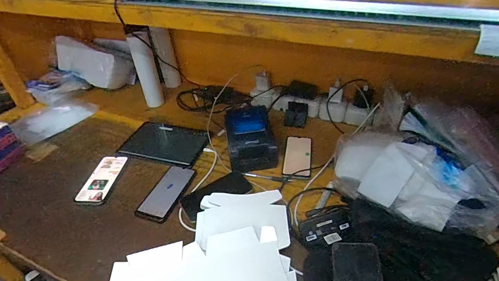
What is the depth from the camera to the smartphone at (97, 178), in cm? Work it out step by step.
Edge pixels: (118, 156), (86, 204)
True size parallel to the image plane ≈ 15.0 cm
Size in pixels = sqrt((118 - 86)^2 + (204 - 156)^2) = 58 px
Focal length ≈ 280 px
Distance = focal length * true size / size in pixels = 280 * 15.0 / 58 = 72.4 cm
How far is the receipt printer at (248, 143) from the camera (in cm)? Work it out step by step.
Edge pixels: (246, 106), (257, 170)
True size parallel to the image plane ≈ 17.8 cm
Size in pixels = sqrt((257 - 246)^2 + (170 - 106)^2) = 65 px
Distance = focal length * true size / size in pixels = 280 * 17.8 / 65 = 76.7 cm
